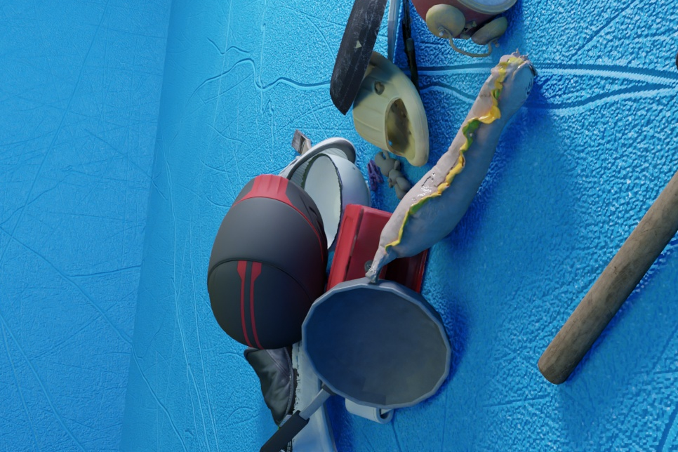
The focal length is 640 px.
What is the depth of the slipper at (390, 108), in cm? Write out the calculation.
Opposite edges: (373, 52), (421, 165)
Real size parallel to the image plane ≈ 17.4 cm
Apparent size = √((421 − 373)² + (165 − 52)²) = 123 px
Depth = focal length × real size / apparent size = 640 × 17.4 / 123 = 90.5 cm
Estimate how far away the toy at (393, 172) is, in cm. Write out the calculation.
Opposite edges: (379, 151), (405, 194)
Real size parallel to the image plane ≈ 7.2 cm
Apparent size = √((405 − 379)² + (194 − 151)²) = 50 px
Depth = focal length × real size / apparent size = 640 × 7.2 / 50 = 92.2 cm
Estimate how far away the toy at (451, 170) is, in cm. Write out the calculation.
Opposite edges: (528, 60), (373, 282)
Real size parallel to the image plane ≈ 29.5 cm
Apparent size = √((528 − 373)² + (282 − 60)²) = 271 px
Depth = focal length × real size / apparent size = 640 × 29.5 / 271 = 69.7 cm
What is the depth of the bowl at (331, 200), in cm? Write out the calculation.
Opposite edges: (322, 152), (330, 250)
Real size parallel to the image plane ≈ 15.2 cm
Apparent size = √((330 − 322)² + (250 − 152)²) = 98 px
Depth = focal length × real size / apparent size = 640 × 15.2 / 98 = 99.3 cm
